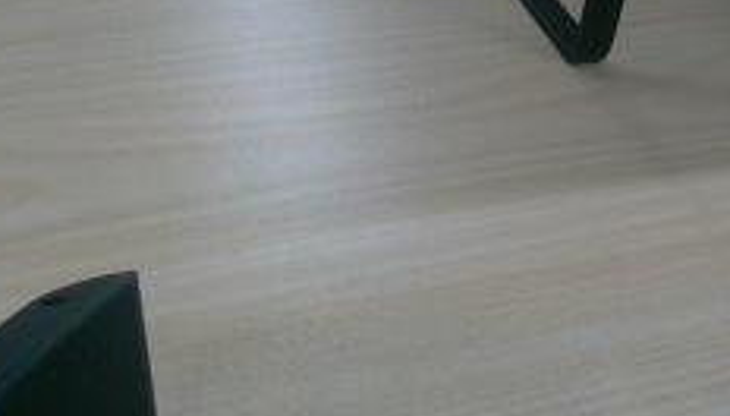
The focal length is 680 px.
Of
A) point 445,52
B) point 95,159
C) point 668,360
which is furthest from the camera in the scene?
point 445,52

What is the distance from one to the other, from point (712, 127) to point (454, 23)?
0.096 meters

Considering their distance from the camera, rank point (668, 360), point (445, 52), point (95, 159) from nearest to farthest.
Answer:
point (668, 360)
point (95, 159)
point (445, 52)

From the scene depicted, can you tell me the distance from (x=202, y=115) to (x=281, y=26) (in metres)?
0.056

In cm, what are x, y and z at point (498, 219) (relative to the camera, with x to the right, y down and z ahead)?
(3.4, 0.3, 17.0)

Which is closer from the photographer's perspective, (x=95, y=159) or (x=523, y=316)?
(x=523, y=316)

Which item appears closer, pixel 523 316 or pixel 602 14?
pixel 523 316

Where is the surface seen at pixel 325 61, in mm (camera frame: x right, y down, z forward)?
(-12, -47, 226)

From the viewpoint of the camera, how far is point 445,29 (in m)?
0.242

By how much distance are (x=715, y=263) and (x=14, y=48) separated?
22.0 cm

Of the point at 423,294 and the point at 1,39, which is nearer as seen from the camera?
the point at 423,294

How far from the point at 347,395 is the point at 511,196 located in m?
0.072

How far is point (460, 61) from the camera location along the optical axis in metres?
0.227

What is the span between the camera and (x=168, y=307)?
0.151 meters

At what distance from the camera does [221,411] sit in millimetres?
132

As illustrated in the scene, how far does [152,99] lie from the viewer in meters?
0.209

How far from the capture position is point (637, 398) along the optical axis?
0.431 feet

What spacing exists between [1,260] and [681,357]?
0.153 meters

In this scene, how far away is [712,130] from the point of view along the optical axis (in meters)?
0.198

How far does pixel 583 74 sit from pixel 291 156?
0.102 meters

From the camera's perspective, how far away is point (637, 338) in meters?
0.142

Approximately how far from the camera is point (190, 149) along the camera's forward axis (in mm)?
191

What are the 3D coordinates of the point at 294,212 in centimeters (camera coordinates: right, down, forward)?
(-1.7, 0.1, 17.3)
